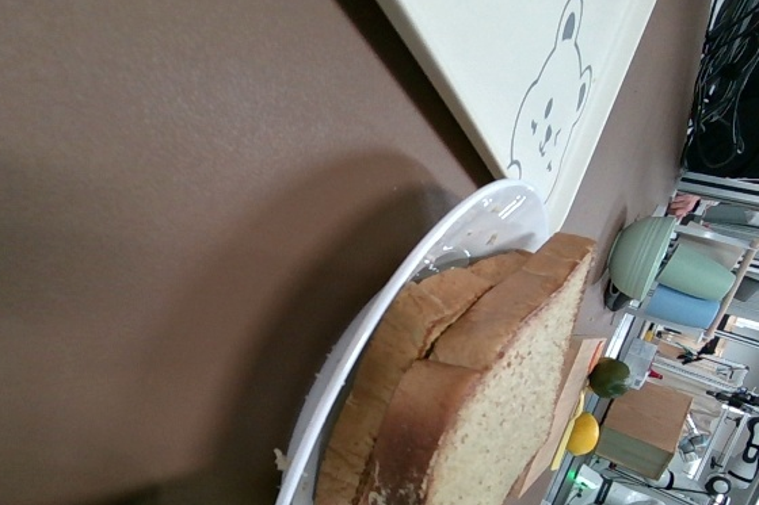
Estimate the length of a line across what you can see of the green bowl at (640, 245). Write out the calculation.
Actual size ≈ 10.4 cm
Edge pixels: (622, 291), (651, 217)
Size in the image = √((651 - 622)² + (291 - 217)²) = 79 px
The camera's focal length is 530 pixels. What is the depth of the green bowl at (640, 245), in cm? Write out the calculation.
Depth = focal length · actual size / size in the image = 530 · 10.4 / 79 = 69.8 cm
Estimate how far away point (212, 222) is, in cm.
12.4
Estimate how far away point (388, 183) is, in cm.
18.2
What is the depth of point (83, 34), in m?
0.087
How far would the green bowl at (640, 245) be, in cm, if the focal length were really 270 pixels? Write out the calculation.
Depth = focal length · actual size / size in the image = 270 · 10.4 / 79 = 35.5 cm
